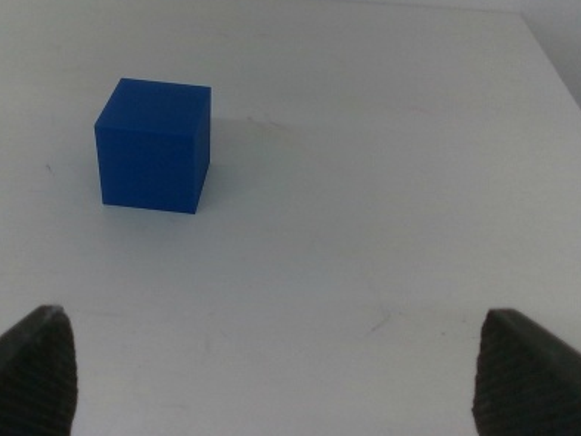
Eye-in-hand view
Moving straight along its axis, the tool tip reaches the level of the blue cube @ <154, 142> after twenty-three centimetres.
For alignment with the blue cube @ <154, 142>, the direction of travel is left.
